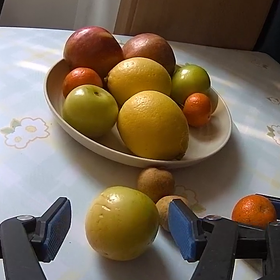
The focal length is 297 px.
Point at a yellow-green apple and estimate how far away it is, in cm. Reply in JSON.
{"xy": [122, 223], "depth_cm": 16.4}
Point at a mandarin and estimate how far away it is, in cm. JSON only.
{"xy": [253, 209], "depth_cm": 21.1}
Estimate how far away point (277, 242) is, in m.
0.08
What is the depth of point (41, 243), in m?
0.09
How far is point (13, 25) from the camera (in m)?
1.02
